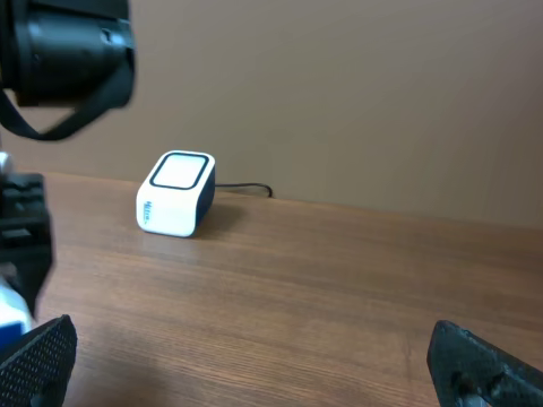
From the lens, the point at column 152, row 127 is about 0.633 meters away.
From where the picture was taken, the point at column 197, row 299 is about 0.390 meters away.
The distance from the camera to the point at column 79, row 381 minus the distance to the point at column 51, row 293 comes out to -0.093 meters.
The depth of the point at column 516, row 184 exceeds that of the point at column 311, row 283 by 0.138 meters.
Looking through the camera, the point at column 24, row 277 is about 0.199 meters away.
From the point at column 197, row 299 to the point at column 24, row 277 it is 0.210 meters.
